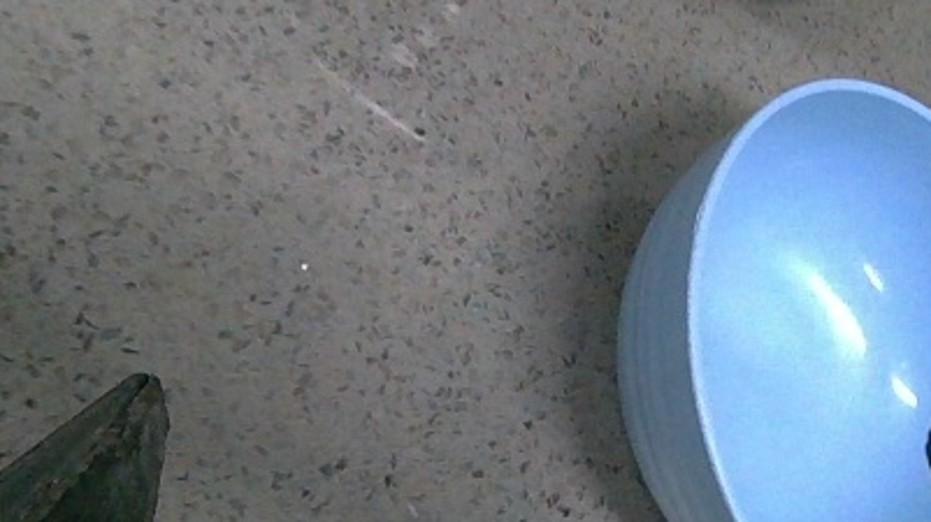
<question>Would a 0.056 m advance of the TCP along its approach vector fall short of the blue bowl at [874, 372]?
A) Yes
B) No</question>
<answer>A</answer>
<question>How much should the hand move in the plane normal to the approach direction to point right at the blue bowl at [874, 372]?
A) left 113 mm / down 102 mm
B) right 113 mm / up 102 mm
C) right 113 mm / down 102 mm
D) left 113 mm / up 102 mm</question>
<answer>C</answer>
